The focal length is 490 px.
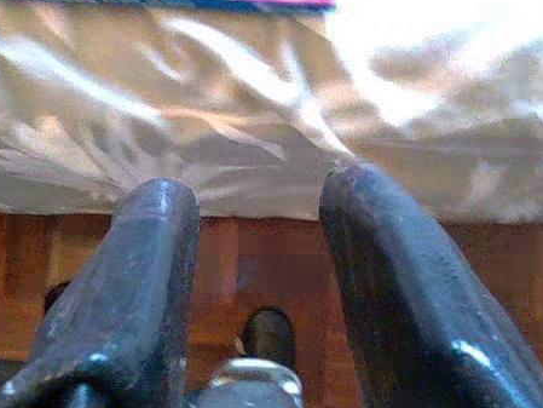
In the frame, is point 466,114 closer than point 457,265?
No

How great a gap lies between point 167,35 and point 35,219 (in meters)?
0.54

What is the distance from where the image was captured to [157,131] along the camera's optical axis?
31.5cm

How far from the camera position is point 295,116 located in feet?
0.98

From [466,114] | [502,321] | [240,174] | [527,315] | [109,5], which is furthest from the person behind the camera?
[527,315]

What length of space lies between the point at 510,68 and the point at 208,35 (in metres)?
0.18

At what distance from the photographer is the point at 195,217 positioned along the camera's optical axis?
0.290ft

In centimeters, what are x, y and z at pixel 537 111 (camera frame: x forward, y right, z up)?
(31.2, 16.8, 5.8)

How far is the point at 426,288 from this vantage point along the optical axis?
61 mm

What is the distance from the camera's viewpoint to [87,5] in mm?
260

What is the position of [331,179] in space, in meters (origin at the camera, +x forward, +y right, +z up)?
(0.096, 0.012, 0.005)

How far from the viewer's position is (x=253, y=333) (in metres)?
0.65

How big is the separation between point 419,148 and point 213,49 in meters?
0.16

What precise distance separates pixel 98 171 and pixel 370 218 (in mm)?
331

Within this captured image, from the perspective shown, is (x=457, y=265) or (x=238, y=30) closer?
(x=457, y=265)

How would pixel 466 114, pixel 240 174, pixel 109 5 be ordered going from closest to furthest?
pixel 109 5 < pixel 466 114 < pixel 240 174

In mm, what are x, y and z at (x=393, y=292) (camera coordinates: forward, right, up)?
(65, 17, -12)

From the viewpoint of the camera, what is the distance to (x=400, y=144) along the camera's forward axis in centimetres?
32.8

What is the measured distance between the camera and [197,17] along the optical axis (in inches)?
10.38

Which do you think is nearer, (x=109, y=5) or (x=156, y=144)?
(x=109, y=5)

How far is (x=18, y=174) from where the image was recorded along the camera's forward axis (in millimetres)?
385

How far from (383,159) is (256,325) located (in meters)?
0.38

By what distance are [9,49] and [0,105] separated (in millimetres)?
43
